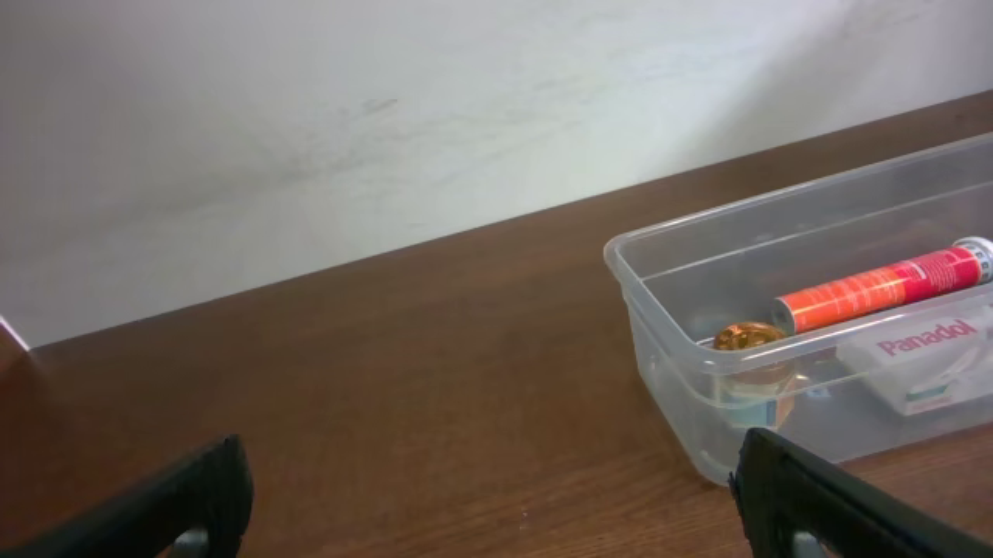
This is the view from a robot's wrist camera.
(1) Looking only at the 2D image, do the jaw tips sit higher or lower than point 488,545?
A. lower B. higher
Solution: B.
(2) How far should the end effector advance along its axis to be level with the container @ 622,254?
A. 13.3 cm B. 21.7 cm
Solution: B.
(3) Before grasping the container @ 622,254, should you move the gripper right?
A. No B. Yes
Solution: B.
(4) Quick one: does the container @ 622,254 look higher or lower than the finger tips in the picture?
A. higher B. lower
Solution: A.
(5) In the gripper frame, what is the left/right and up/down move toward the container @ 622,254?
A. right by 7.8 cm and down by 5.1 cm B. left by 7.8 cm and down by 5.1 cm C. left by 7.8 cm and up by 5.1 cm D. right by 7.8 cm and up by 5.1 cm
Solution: A.
